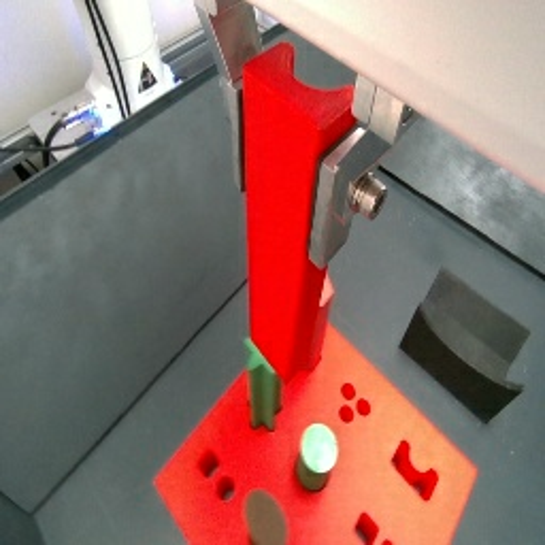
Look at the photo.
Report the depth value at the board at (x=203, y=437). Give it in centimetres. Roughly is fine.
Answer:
35 centimetres
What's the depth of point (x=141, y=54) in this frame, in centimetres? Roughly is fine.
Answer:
53 centimetres
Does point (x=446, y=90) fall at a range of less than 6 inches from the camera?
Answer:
yes
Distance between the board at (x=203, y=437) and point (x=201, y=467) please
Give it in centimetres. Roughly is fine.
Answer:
2 centimetres
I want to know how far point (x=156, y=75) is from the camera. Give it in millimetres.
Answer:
567 millimetres
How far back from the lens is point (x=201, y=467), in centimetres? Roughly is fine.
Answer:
34 centimetres
